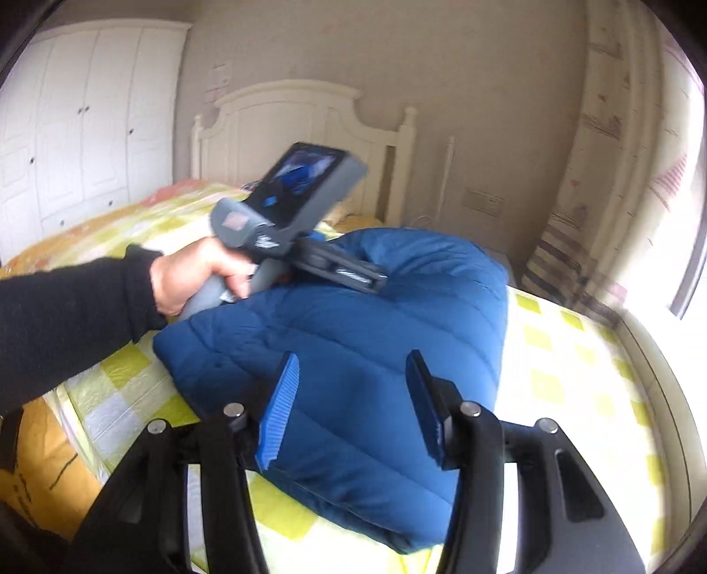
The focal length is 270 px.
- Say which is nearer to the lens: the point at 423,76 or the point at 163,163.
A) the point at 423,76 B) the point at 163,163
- A
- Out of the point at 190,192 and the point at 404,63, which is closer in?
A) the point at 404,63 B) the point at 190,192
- B
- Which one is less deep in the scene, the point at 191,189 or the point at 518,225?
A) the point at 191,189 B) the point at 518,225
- A
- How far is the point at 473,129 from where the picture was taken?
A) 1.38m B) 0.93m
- B
